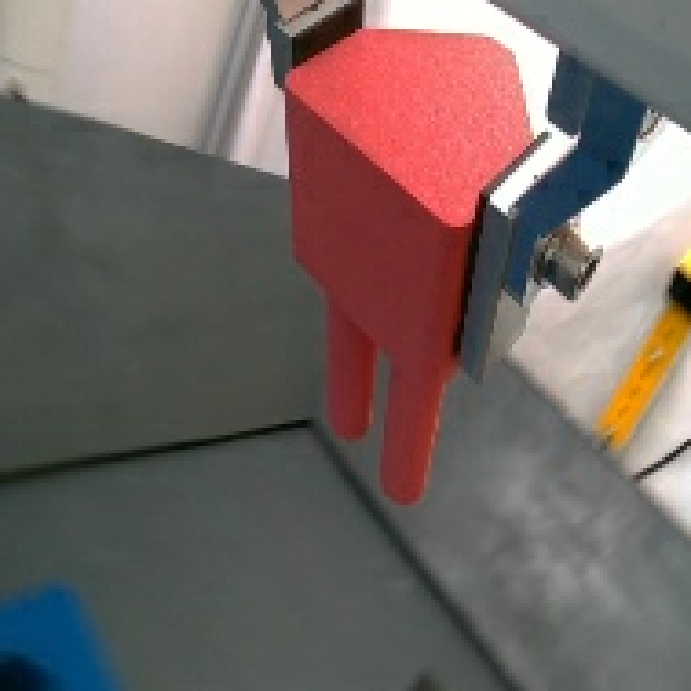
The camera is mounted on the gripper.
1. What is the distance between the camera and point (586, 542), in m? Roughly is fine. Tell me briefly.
Relative to the camera, point (586, 542) sits at a depth of 0.55 m.
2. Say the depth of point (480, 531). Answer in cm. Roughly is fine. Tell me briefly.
Point (480, 531) has a depth from the camera of 57 cm.
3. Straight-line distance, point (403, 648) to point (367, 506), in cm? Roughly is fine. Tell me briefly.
As the crow flies, point (403, 648) to point (367, 506) is 14 cm.
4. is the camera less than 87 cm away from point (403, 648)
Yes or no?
Yes.
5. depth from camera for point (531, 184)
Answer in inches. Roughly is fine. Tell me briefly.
The distance from the camera to point (531, 184) is 4 in.
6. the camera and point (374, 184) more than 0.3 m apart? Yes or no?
No.
